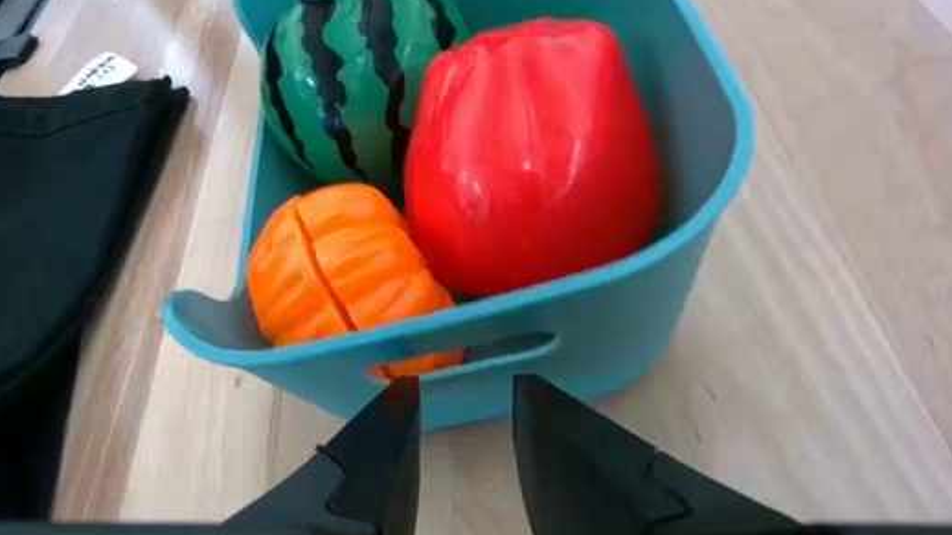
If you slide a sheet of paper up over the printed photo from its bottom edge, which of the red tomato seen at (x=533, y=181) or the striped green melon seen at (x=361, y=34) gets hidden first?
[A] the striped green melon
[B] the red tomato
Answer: B
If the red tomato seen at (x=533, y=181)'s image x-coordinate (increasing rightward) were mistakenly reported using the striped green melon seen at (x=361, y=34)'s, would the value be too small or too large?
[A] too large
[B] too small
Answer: B
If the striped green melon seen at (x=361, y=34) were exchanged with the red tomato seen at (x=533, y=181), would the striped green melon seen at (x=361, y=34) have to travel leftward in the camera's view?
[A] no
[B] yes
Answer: A
